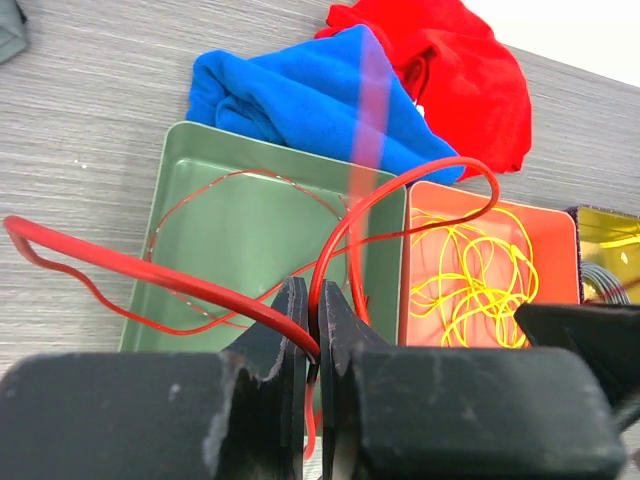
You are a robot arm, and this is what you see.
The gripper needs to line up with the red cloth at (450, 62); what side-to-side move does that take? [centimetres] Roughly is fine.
right by 11

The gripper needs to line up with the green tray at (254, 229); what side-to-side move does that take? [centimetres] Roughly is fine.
left by 5

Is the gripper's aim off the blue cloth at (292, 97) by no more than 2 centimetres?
No.

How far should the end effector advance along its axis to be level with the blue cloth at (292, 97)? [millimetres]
188

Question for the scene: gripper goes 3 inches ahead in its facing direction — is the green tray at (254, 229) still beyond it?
Yes.

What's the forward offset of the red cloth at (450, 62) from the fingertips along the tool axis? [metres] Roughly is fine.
0.24

